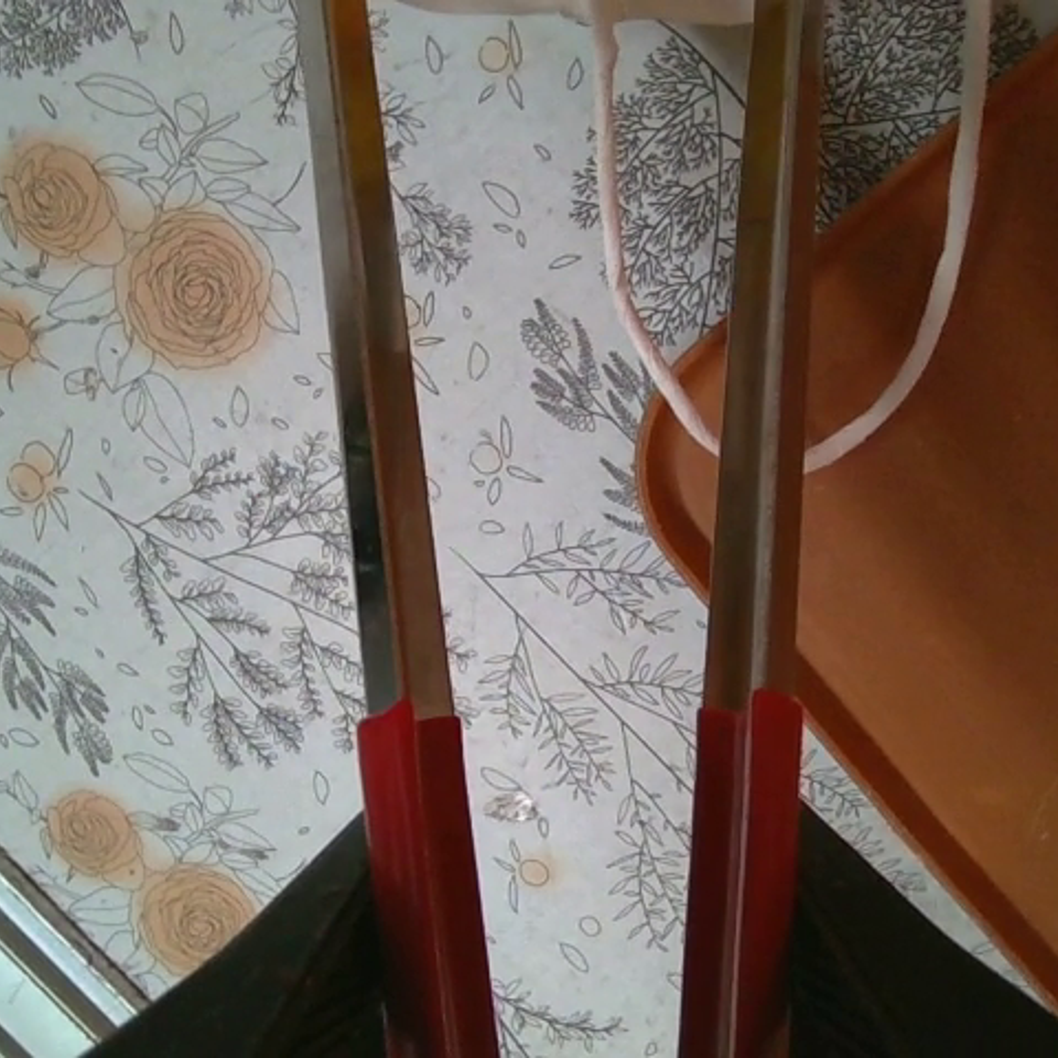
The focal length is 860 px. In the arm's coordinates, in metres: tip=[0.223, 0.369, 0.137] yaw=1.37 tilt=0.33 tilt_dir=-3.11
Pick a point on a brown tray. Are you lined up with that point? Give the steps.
Brown tray: at (1032, 594)
Where the gripper would land: (614, 588)
Error right in the image ≈ 0.101 m
Error up in the image ≈ -0.001 m
Image right, in the arm's axes = (cos(yaw), sin(yaw)) = (cos(1.37), sin(1.37)) = (0.199, 0.980)
Image up, in the arm's axes = (-sin(yaw), cos(yaw)) = (-0.980, 0.199)
Move = error right × image right + error up × image up = 0.101 × (0.199, 0.980) + (-0.001) × (-0.980, 0.199) = (0.021, 0.099) m
Goal = tip + move = (0.223, 0.369) + (0.021, 0.099) = (0.244, 0.468) m
Distance to move = √(0.021² + 0.099²) = 0.101 m
Lined up (within 0.02 m)? 0.101 ≥ 0.02, so no
